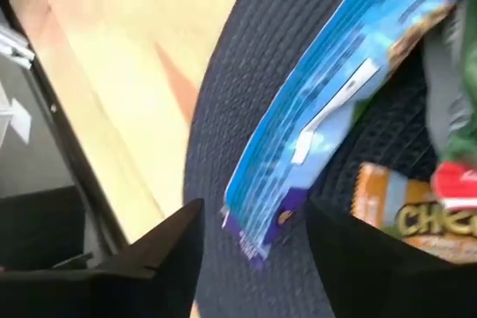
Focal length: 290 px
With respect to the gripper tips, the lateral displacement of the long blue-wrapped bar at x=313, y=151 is 0.02 m right.
